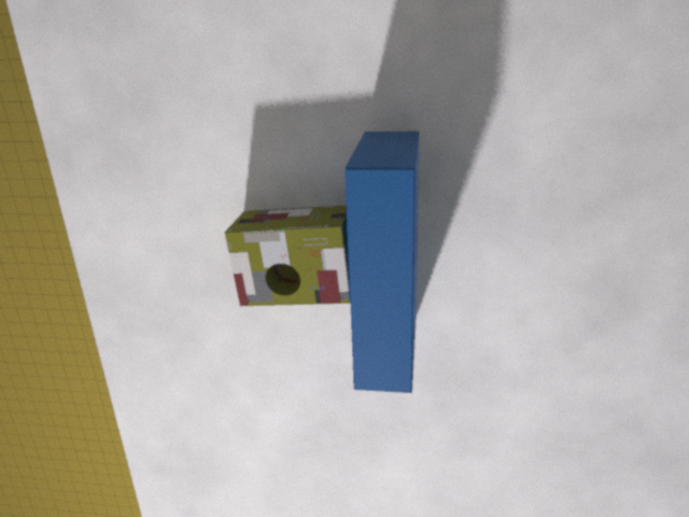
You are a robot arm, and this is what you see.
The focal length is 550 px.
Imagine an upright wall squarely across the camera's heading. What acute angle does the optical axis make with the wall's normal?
approx. 64 deg

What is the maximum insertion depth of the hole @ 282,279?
approx. 0.021 metres

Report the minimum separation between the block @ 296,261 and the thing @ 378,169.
approx. 0.006 metres

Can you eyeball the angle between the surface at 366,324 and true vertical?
approx. 90 deg

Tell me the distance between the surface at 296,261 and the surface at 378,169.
approx. 0.091 metres

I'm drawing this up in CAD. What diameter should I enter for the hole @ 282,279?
approx. 0.021 metres

